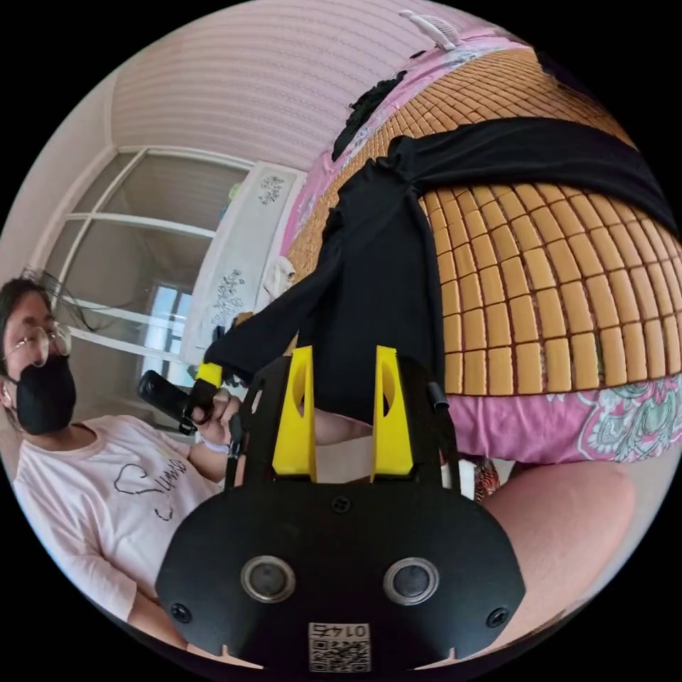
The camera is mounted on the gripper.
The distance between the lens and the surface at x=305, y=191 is 115 cm.
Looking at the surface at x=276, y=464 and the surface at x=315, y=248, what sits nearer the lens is the surface at x=276, y=464.
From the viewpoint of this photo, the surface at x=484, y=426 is 13 cm away.
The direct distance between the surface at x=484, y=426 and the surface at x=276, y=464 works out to 15 cm.
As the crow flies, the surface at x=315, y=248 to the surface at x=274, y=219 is 91 cm.
